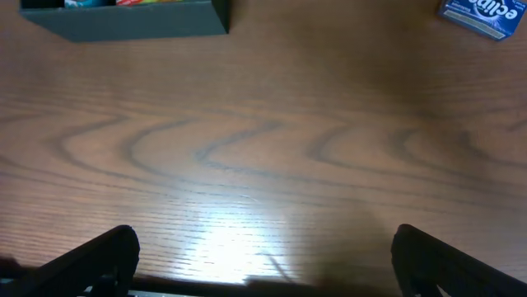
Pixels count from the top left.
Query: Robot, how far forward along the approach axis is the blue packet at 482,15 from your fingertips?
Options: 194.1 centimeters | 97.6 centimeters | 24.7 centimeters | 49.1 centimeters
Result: 24.7 centimeters
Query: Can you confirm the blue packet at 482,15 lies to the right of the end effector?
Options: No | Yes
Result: Yes
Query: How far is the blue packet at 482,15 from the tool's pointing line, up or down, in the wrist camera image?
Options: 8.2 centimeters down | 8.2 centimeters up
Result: 8.2 centimeters up
